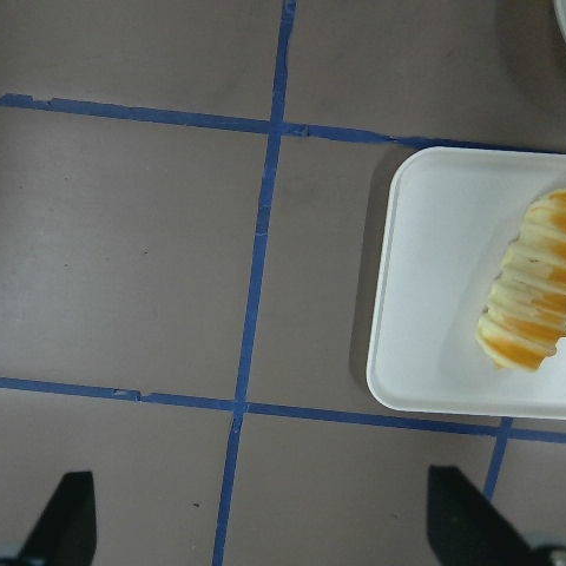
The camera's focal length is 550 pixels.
The bread @ (538, 291) — how much sideways and how much up or down to line up?
Answer:
23.2 cm right and 2.8 cm up
The plate @ (459, 201) — how much sideways and how much up or down to line up?
Answer:
18.1 cm right and 9.8 cm up
Along the approach axis, how far is the bread @ (538, 291) ahead of the jaws?
Answer:
25.7 cm
